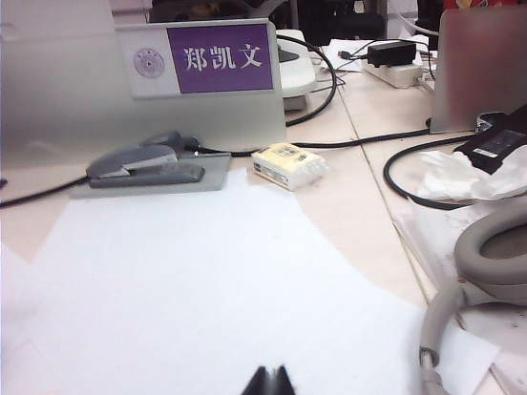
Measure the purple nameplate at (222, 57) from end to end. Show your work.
Actual size ≈ 11.9 cm
Edges: (173, 60), (269, 56)
Size in the image = √((269 − 173)² + (60 − 56)²) = 96 px
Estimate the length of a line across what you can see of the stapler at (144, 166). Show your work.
Actual size ≈ 5.2 cm
Edges: (142, 141), (146, 185)
Size in the image = √((146 − 142)² + (185 − 141)²) = 44 px
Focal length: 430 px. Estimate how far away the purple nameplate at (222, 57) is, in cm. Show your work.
Distance from the camera = focal length × actual size ÷ size in the image = 430 × 11.9 ÷ 96 = 53.3 cm
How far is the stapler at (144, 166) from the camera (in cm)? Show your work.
Distance from the camera = focal length × actual size ÷ size in the image = 430 × 5.2 ÷ 44 = 50.8 cm
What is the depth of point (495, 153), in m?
0.507
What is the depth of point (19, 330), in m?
0.343
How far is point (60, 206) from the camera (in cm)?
50.6
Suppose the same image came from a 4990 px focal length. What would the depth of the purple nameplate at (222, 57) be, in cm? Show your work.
Distance from the camera = focal length × actual size ÷ size in the image = 4990 × 11.9 ÷ 96 = 618.6 cm
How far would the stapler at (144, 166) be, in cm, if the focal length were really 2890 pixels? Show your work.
Distance from the camera = focal length × actual size ÷ size in the image = 2890 × 5.2 ÷ 44 = 341.5 cm
